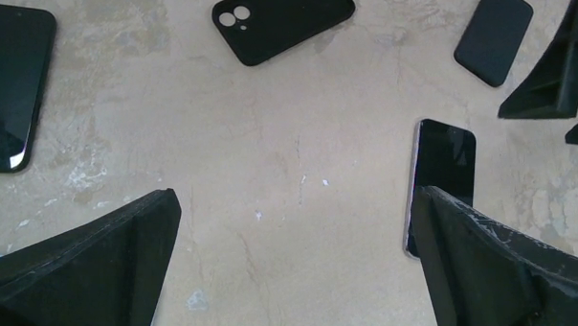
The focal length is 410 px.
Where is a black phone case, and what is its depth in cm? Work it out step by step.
Pixel: (488, 46)
Opposite edges: (470, 21), (519, 47)
Size in the image = √((519 - 470)² + (47 - 21)²) = 55 px
Actual size ≈ 7.1 cm
Depth = focal length · actual size / size in the image = 410 · 7.1 / 55 = 52.9 cm
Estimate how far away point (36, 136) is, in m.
0.337
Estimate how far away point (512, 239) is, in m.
0.093
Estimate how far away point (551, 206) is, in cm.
46.3
